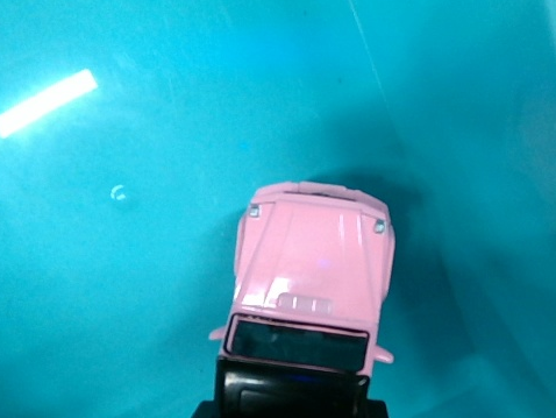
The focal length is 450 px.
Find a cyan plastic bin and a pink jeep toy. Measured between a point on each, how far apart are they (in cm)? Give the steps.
Cyan plastic bin: pixel (430, 96), depth ≈ 14.8 cm
Pink jeep toy: pixel (314, 247), depth ≈ 14.6 cm
Offset across the image ≈ 6.3 cm
Depth offset = 14.8 - 14.6 = 0.2 cm
Distance = √(offset across the image² + depth offset²) = √(6.3² + 0.2²) = 6.3 cm
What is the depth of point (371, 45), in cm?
17.4
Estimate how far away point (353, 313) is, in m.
0.144
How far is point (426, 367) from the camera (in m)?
0.225
